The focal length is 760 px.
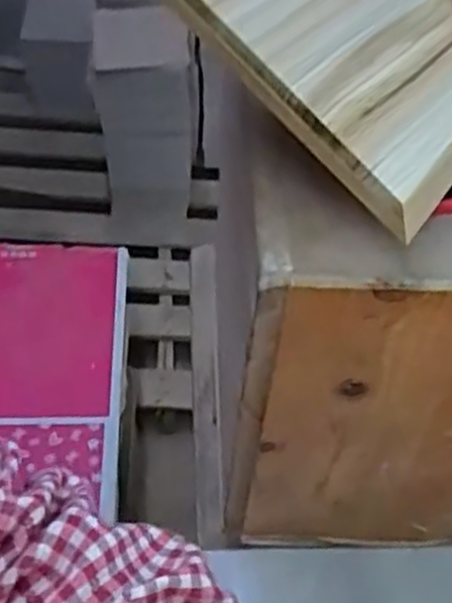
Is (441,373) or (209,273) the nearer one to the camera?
(441,373)

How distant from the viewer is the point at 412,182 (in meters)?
0.401

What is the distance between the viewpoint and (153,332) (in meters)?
1.590

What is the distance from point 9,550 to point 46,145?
5.762 ft

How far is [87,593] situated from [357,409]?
0.988 feet

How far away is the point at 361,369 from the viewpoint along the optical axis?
47.0cm

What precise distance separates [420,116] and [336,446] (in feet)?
0.808

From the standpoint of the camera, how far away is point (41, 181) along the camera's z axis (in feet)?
6.329

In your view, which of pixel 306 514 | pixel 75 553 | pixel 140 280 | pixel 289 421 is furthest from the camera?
pixel 140 280

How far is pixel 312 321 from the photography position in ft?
1.438

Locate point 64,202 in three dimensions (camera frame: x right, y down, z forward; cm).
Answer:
(-39.1, -23.6, 185.8)

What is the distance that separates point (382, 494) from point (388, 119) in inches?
13.12

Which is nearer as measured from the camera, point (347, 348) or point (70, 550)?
point (70, 550)

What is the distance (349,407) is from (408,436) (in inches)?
2.41

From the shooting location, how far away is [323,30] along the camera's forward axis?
42.3cm

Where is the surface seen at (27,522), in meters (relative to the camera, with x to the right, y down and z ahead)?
(-0.070, 0.078, 0.259)

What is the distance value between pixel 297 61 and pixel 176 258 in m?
1.403

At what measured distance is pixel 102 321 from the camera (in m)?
1.246

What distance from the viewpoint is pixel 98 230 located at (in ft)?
5.628

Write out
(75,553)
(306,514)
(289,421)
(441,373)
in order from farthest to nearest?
1. (306,514)
2. (289,421)
3. (441,373)
4. (75,553)

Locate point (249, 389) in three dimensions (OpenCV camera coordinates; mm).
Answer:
(16, 60, 510)

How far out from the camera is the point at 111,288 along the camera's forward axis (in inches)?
48.33
